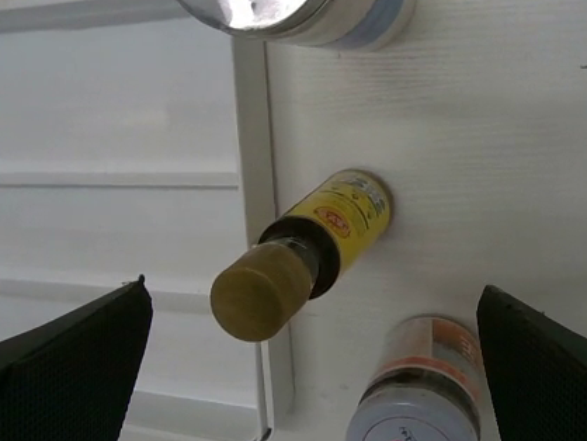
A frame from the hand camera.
Operator: Tell me whether the spot at pixel column 208, row 170 is closer to the camera than the spot at pixel column 573, row 261. Yes or no?
Robot: No.
Operator: Tell me whether the spot at pixel column 421, row 28 is closer to the camera than the spot at pixel column 211, row 231. Yes or no?
Robot: Yes.
Operator: Tell me whether the spot at pixel column 431, row 193 is closer to the camera than the spot at pixel column 306, row 422. Yes or no?
Robot: Yes.
Operator: From where this photo was taken, how far away is the spot at pixel column 249, row 128?
Robot: About 302 millimetres.
Operator: Could you tell me how far apart the spot at pixel column 306, row 422 and the spot at pixel column 431, row 193 really are?
Robot: About 181 millimetres.
